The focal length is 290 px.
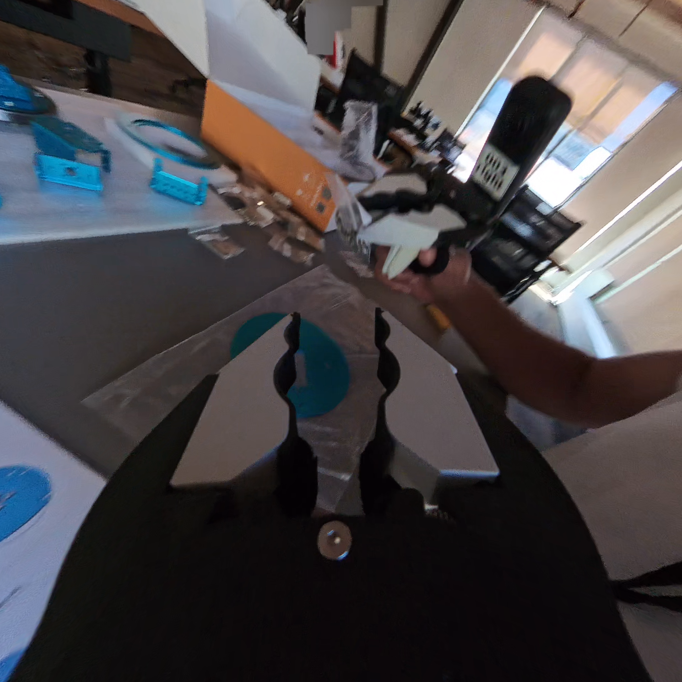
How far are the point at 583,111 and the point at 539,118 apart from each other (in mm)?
6632

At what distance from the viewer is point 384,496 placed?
226 mm

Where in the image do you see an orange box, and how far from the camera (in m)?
(265, 155), 0.467 m

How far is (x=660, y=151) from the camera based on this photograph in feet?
13.894

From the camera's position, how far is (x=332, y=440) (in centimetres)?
24.2

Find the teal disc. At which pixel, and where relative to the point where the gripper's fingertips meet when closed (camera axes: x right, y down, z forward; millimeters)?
(321, 384), offset (-19, 56, 122)

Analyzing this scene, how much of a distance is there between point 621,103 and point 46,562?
7015mm

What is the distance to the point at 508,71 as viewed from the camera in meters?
4.769

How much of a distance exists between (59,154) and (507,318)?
0.525 meters

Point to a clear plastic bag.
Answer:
(205, 369)

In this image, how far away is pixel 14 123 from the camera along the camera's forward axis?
292mm

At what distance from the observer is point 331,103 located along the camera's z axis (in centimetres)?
240.8

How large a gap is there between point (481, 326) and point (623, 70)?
21.888 feet

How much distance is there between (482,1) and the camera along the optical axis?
4.552 meters

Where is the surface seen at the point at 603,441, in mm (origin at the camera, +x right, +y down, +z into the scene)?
(254, 98, 277)

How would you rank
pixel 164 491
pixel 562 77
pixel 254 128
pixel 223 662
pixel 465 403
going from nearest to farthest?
1. pixel 223 662
2. pixel 164 491
3. pixel 465 403
4. pixel 254 128
5. pixel 562 77

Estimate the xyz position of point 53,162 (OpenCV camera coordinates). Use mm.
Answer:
(-264, -164, 262)

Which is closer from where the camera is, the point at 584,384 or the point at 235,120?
the point at 584,384

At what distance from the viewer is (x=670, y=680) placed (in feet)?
0.530

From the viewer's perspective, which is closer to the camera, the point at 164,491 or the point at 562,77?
the point at 164,491
